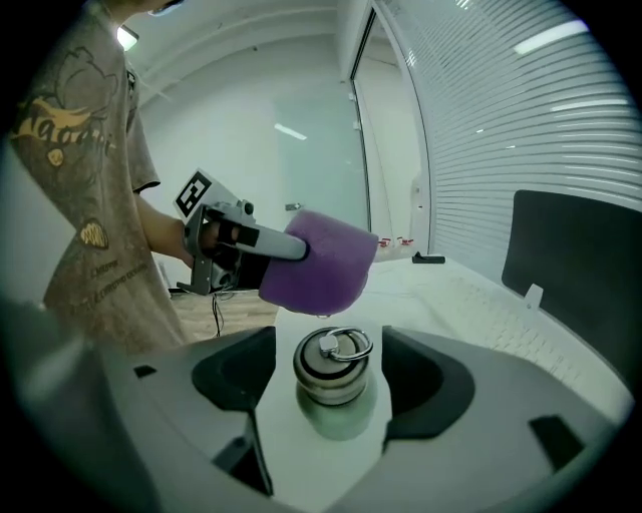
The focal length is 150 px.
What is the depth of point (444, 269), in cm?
42.0
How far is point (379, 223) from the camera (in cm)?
177.7
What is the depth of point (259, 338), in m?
0.07
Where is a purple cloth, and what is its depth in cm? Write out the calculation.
Position in the image: (322, 284)
Edges: (302, 311), (338, 221)
Span in pixels = √((338 - 302)² + (311 - 221)²) = 97 px
True span ≈ 11.0 cm
Depth = focal length · true span / span in pixels = 150 · 11.0 / 97 = 17.0 cm
